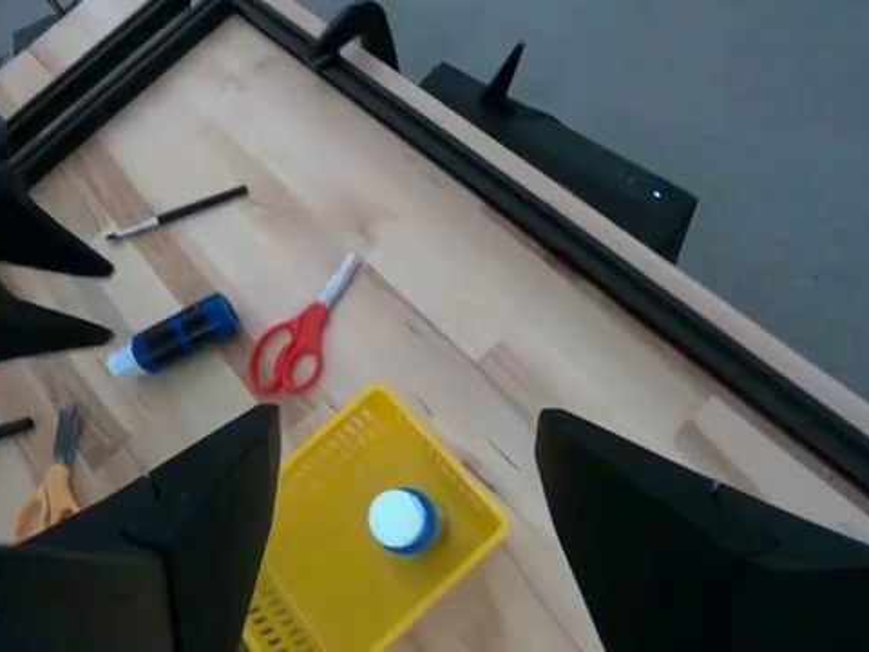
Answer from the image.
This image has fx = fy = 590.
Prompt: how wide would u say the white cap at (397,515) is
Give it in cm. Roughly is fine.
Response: 3 centimeters

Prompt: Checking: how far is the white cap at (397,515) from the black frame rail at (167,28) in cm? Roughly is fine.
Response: 54 centimeters

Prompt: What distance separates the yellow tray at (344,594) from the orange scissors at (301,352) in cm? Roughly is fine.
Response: 17 centimeters

